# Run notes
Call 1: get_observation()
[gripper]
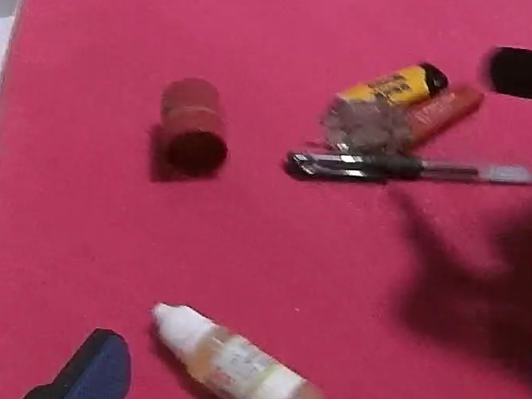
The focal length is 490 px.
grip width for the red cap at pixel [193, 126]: 0.03m
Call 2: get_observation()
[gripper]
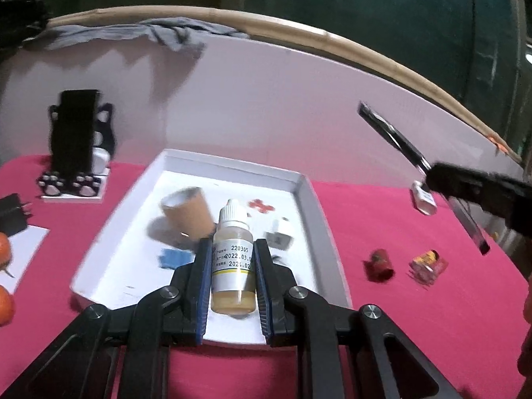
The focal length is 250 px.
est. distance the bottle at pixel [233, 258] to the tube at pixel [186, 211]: 0.16m
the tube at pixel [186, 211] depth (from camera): 0.26m
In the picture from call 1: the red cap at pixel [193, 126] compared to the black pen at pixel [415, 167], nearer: the red cap
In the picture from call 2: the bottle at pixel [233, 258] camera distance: 0.10m
